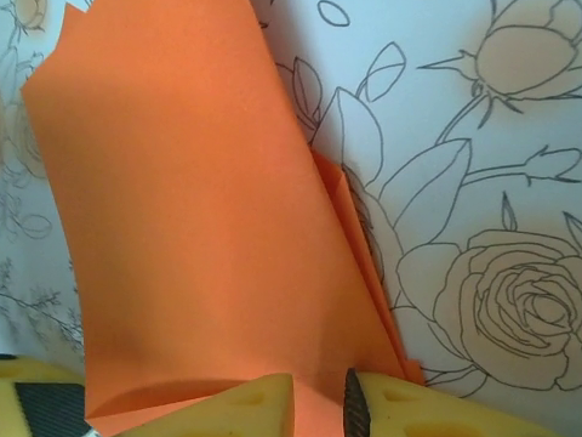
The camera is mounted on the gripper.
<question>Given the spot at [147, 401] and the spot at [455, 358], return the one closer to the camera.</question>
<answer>spot at [455, 358]</answer>
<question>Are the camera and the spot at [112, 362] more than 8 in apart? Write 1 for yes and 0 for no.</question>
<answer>0</answer>
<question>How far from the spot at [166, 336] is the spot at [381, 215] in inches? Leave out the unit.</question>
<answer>2.8</answer>
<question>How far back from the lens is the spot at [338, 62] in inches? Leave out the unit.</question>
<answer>3.3</answer>
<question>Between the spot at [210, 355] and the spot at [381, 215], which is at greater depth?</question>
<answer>spot at [210, 355]</answer>
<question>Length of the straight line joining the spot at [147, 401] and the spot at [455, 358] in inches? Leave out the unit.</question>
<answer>3.6</answer>
